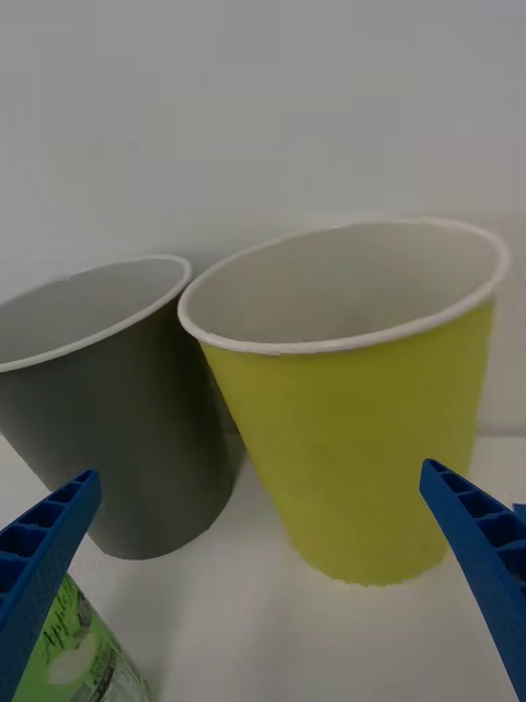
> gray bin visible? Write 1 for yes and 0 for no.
1
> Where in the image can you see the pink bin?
Not in view.
